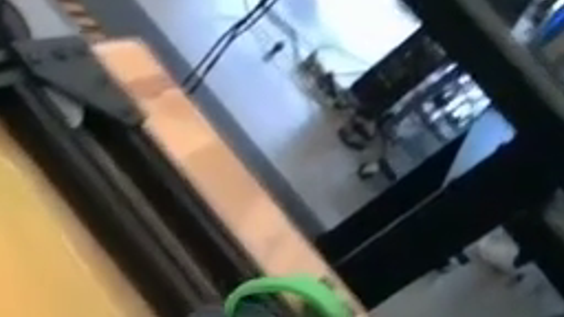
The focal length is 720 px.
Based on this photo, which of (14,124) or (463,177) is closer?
(14,124)

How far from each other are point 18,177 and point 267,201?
11.21 inches

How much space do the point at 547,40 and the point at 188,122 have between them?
61.4 centimetres

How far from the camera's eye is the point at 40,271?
0.208 m

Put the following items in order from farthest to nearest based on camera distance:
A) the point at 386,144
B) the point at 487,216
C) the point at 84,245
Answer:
the point at 386,144, the point at 487,216, the point at 84,245

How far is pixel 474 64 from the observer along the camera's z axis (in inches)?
33.82

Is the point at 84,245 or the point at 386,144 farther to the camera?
the point at 386,144

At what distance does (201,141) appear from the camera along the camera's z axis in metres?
0.463

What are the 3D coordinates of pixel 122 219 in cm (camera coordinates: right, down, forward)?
(-7.3, 2.7, 32.0)

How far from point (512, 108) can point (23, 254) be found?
0.727m

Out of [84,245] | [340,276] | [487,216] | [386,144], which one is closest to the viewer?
[84,245]

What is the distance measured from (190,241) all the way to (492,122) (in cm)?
70.8

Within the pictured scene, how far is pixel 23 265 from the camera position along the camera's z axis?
21.0cm

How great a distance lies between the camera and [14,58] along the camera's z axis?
326 mm

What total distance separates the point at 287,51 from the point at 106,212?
348.5 cm

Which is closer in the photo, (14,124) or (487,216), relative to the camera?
(14,124)

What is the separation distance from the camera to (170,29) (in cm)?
291.8

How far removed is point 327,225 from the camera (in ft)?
9.094

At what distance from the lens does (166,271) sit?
12.55 inches

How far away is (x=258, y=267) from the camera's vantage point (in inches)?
14.94

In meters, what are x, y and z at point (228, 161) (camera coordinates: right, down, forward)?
(-0.037, 0.002, 0.474)

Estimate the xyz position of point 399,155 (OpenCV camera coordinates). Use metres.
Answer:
(0.564, -0.009, 3.704)

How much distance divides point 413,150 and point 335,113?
424mm
